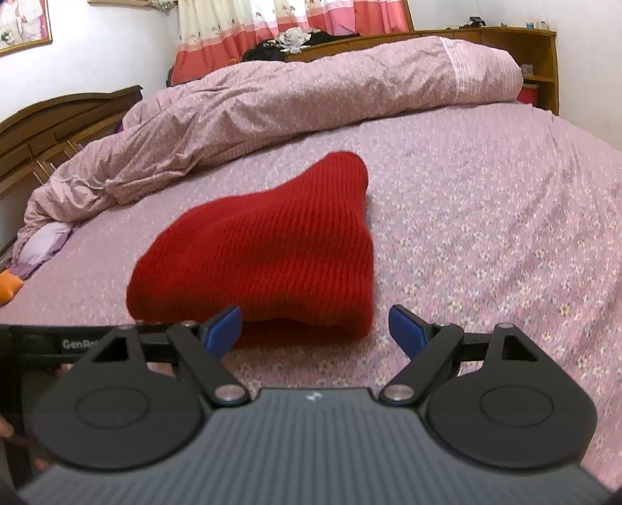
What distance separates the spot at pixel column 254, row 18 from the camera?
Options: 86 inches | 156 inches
86 inches

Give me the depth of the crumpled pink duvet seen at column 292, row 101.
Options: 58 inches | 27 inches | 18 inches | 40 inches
27 inches

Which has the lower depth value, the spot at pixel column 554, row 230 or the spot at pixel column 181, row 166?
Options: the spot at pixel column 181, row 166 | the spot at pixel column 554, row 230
the spot at pixel column 554, row 230

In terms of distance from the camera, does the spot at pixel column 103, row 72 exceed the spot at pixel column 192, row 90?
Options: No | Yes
Yes

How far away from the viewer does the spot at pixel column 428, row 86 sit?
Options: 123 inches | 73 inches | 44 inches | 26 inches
26 inches

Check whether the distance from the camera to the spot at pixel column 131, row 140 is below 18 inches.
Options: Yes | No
No

